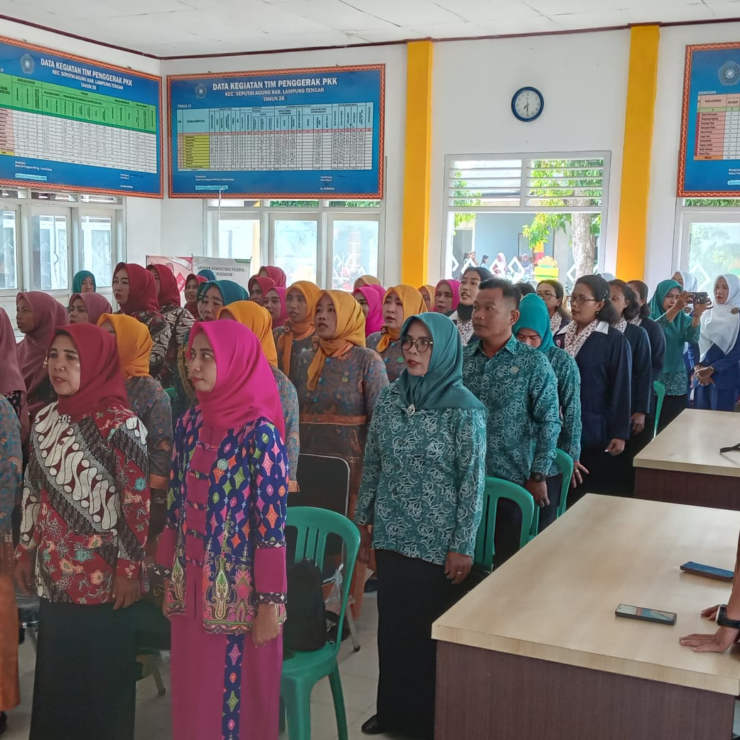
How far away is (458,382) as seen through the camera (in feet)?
9.98

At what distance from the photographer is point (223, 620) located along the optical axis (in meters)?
2.50

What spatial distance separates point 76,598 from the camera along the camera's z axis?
2785 millimetres

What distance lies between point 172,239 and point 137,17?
2763mm

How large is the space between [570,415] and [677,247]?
4.91 metres

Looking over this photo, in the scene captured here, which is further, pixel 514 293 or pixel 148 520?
pixel 514 293

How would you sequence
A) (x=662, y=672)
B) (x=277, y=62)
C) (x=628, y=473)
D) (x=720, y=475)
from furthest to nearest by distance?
(x=277, y=62)
(x=628, y=473)
(x=720, y=475)
(x=662, y=672)

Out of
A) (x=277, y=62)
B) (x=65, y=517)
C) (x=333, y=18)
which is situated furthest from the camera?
(x=277, y=62)

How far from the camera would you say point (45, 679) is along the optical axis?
2.87 m

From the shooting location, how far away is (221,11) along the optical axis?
8.33m

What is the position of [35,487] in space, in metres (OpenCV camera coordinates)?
(-1.00, 0.35, 2.84)

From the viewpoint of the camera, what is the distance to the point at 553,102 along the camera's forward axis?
29.2 ft

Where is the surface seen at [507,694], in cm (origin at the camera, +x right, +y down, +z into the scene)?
(32, 77, 223)

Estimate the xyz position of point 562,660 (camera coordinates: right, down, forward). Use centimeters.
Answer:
(43, 65, 212)

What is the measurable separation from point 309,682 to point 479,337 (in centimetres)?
169

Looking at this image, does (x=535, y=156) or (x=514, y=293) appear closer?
(x=514, y=293)

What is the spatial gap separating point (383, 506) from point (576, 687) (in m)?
1.05

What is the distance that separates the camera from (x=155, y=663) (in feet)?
11.8

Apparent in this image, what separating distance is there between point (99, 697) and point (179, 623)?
19.0 inches

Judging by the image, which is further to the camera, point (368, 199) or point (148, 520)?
point (368, 199)

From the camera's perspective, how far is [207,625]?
2496 millimetres

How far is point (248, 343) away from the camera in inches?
102

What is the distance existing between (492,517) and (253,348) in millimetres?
1228
